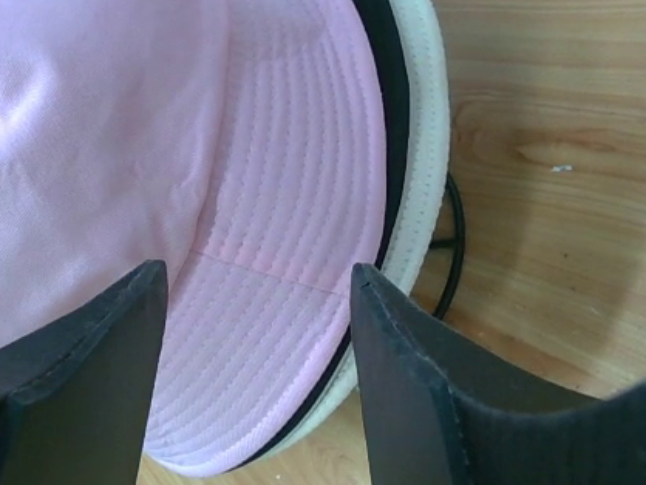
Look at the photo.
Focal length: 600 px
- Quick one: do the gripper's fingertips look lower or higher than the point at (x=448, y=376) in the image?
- higher
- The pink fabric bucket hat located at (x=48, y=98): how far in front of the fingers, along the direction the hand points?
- ~4.8 cm
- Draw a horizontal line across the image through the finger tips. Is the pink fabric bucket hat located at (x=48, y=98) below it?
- no
